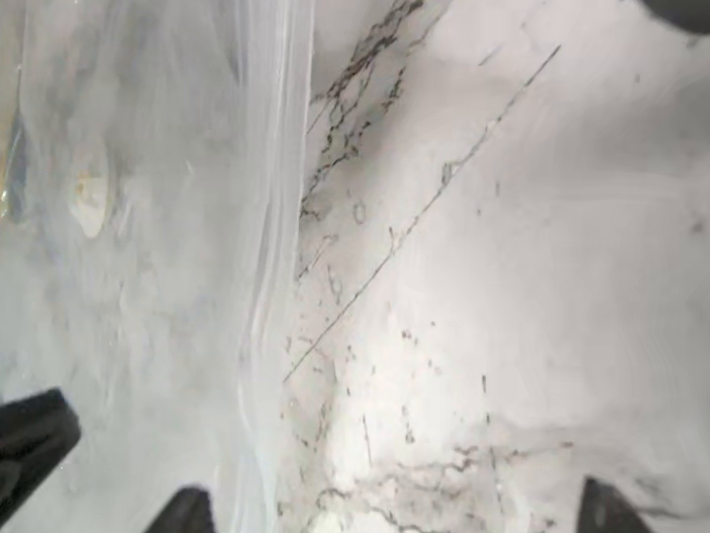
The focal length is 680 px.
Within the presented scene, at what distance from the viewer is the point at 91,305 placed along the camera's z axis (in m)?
0.422

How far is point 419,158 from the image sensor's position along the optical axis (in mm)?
169

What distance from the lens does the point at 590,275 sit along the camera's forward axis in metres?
0.130

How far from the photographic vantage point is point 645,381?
0.123 meters

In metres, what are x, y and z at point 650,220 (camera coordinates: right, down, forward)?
(0.053, -0.008, 0.119)

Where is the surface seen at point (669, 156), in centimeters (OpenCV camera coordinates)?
(5.5, -1.8, 11.4)

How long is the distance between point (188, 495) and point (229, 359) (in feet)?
0.554

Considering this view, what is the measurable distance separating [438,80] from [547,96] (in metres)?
0.035

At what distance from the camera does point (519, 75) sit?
140mm

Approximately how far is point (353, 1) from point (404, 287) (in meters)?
0.078

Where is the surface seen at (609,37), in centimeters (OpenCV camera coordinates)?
(4.8, -4.0, 12.1)

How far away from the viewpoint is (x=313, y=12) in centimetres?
20.9

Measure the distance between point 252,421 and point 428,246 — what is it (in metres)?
0.113

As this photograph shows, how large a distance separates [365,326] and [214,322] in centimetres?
10.5

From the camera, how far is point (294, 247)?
22.4cm

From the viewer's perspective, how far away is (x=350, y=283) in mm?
197

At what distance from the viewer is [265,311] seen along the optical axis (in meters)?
0.241

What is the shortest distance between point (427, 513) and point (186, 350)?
15.8 cm
